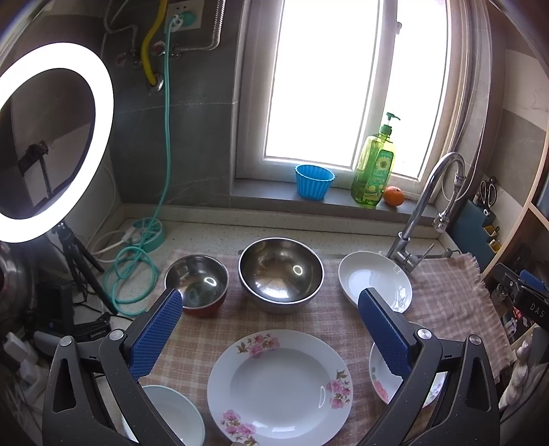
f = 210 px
- I need the actual distance from pixel (x=316, y=100) to the small steel bowl at pixel (x=196, y=285), not the on-screen one. (in metres) Format: JSON
- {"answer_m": 0.572}
- For this image, determine the depth of the counter at pixel (x=206, y=237). (in metres) Format: JSON
- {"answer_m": 0.537}
- how far away is pixel (x=145, y=224) from the camera in this shot
(in metres) Format: JSON
- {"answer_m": 0.502}
- farther from camera: the large floral plate at pixel (x=280, y=386) or the coiled green hose at pixel (x=130, y=274)? Format: JSON
- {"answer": "coiled green hose"}
- What is the depth value of the plain white plate at pixel (x=374, y=280) in metres? Format: JSON
- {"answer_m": 0.431}
- How far is pixel (x=330, y=285) from me, looking through this camera in metres? Format: JSON
- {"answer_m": 0.412}
- Judge whether the faucet at pixel (x=419, y=208) lies more than 0.2m away from the camera. Format: JSON
- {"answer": true}
- In terms of distance to the camera, which is greater: the large steel bowl at pixel (x=280, y=273) or pixel (x=316, y=100)? Format: JSON
- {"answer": "pixel (x=316, y=100)"}
